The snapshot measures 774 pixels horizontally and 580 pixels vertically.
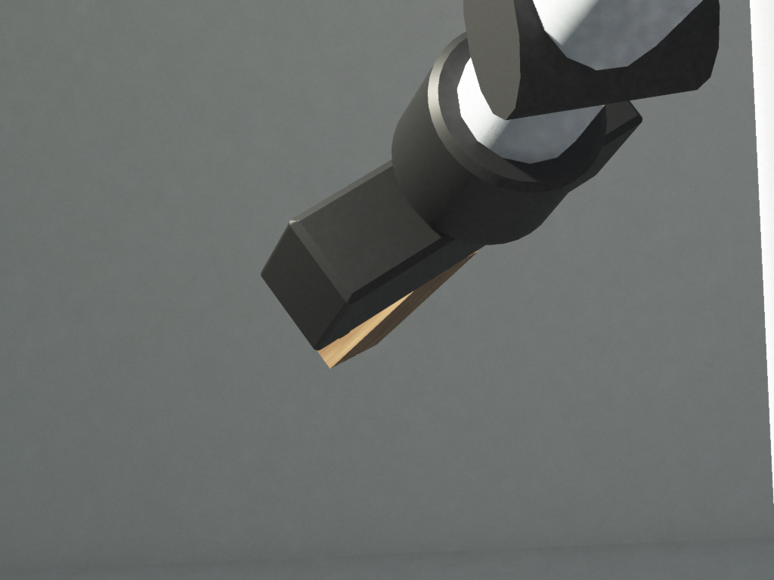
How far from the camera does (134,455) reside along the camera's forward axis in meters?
3.768

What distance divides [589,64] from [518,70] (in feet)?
0.077

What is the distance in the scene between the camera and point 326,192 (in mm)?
3572

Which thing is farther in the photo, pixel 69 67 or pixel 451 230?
pixel 69 67

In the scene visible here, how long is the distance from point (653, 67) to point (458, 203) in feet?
0.378

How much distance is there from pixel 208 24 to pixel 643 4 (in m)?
2.993

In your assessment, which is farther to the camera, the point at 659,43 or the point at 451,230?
the point at 451,230

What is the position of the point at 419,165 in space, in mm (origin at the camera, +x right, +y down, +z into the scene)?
(12, -47, 767)

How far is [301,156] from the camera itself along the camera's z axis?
3.561 meters

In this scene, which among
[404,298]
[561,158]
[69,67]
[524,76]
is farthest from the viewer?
[69,67]

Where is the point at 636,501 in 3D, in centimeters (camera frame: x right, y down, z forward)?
(44.6, 37.7, 363.5)

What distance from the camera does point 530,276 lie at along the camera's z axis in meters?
3.553

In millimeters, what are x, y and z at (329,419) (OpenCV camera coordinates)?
(-103, 235, 3687)

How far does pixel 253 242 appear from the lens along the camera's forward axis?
3618 mm

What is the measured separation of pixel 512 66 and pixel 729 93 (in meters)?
2.807

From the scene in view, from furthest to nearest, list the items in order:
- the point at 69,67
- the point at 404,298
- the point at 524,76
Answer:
the point at 69,67, the point at 404,298, the point at 524,76

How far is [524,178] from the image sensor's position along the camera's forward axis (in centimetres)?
74.3

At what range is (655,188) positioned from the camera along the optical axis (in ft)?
11.404

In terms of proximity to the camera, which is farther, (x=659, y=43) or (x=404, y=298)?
(x=404, y=298)

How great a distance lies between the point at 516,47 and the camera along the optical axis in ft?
2.164

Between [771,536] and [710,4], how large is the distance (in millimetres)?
3047

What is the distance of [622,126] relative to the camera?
32.71 inches

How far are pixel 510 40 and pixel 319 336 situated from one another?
187 millimetres
